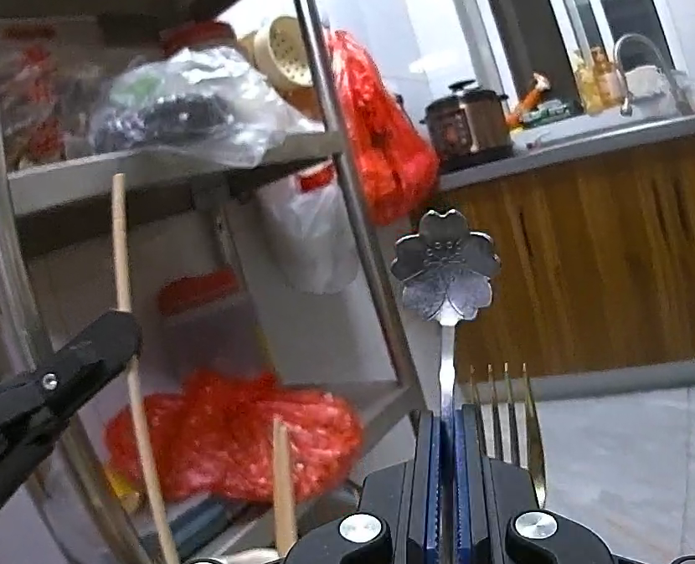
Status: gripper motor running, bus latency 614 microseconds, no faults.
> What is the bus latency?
The bus latency is 614 microseconds.
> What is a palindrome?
A palindrome is a word or phrase that reads the same forwards and backwards.
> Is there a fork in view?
Yes, there is.
> At what distance from the camera does the flower-ended steel spoon near column 447, row 266 appear?
Looks like 5.0 inches.
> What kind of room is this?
A kitchen.
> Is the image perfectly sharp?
No, it looks somewhat soft and grainy, especially in the background.
